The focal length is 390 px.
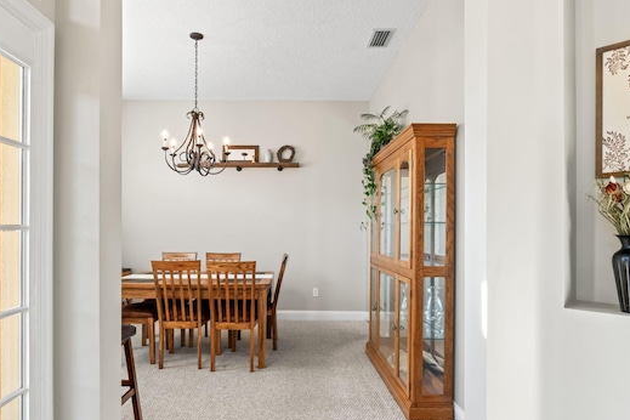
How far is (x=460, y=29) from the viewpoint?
2.67 meters

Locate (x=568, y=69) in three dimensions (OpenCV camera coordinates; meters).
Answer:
(1.09, -0.60, 1.79)

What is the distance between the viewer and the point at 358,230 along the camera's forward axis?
5.51m

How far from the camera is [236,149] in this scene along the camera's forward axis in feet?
17.7

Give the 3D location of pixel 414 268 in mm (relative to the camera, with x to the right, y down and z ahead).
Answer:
(659, 396, 2649)

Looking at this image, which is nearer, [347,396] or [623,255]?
[623,255]

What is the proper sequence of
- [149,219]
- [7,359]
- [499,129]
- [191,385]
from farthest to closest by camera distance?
[149,219]
[191,385]
[499,129]
[7,359]

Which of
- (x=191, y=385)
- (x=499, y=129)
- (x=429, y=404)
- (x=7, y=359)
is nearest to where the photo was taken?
(x=7, y=359)

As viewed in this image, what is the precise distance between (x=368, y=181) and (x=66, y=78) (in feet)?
11.5

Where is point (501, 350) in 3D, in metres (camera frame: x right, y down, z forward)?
(0.82, 0.62, 1.76)

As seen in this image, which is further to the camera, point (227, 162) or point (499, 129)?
point (227, 162)

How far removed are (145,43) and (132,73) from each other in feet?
2.82

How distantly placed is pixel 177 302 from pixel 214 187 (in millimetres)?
2159

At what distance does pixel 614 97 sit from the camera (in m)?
1.72

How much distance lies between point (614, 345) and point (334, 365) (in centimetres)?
245

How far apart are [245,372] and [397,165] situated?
2.18m

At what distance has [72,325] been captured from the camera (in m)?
1.64

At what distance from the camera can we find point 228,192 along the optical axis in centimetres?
545

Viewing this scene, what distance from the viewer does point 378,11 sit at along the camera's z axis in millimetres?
3284

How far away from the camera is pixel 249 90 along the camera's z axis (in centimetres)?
510

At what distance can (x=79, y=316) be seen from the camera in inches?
64.9

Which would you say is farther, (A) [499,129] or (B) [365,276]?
(B) [365,276]

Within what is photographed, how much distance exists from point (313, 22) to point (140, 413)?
10.6 feet
